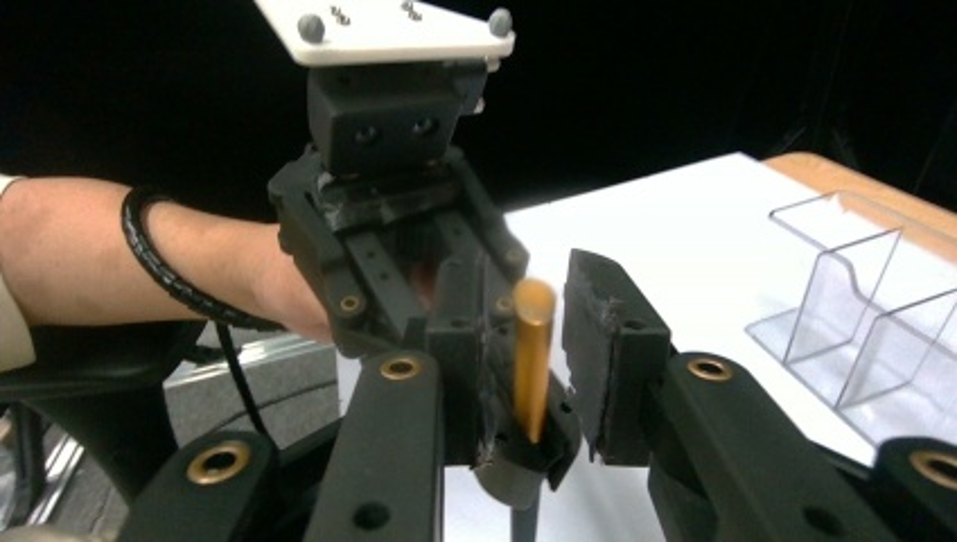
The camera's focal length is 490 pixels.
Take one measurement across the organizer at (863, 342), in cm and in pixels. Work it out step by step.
Actual span ≈ 14.6 cm
Edge pixels: (852, 195), (852, 425)
Span in pixels = 425 − 195 = 230 px
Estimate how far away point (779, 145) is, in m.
1.439
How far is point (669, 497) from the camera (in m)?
0.068
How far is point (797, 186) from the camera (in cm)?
52.0
